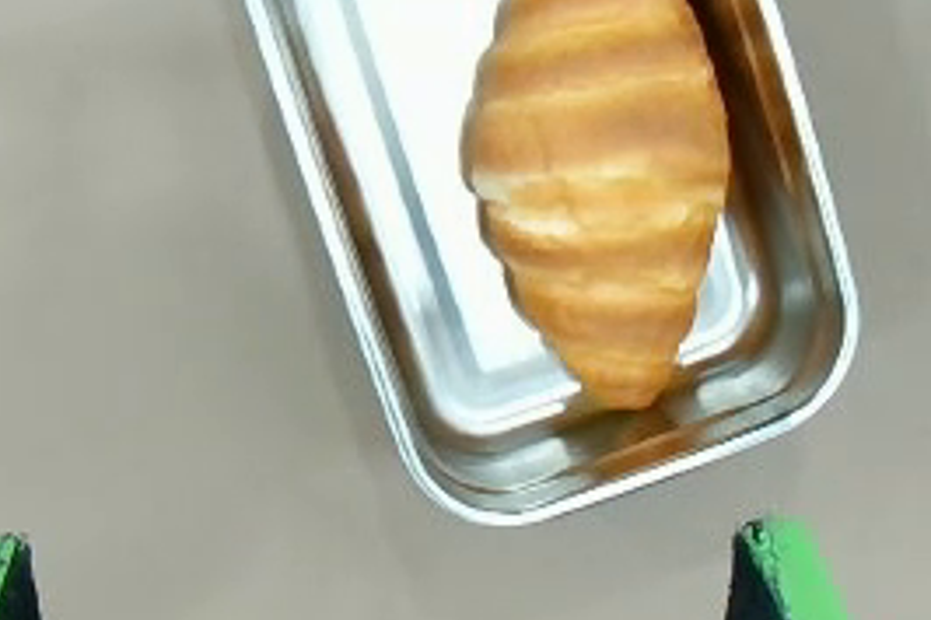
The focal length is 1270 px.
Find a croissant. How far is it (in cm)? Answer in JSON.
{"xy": [596, 148], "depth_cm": 32.1}
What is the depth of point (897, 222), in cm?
37.0
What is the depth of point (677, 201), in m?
0.320
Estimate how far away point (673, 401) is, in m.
0.358
